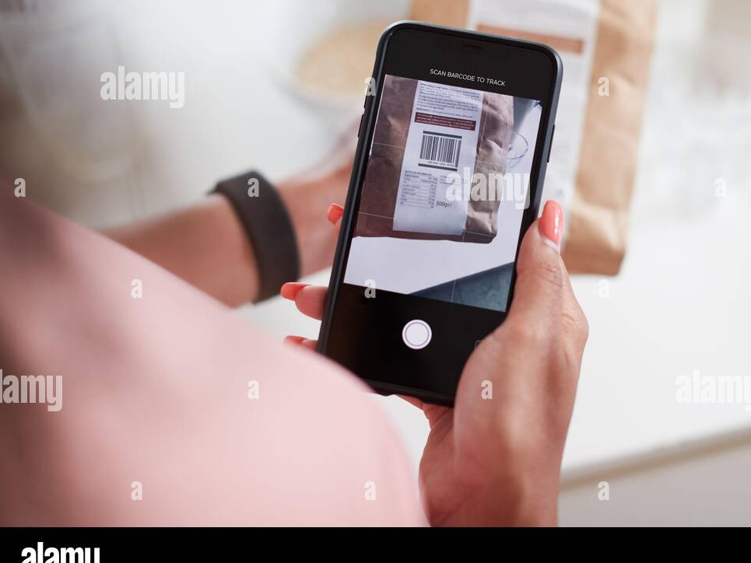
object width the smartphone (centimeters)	7.8
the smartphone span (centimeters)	16.0
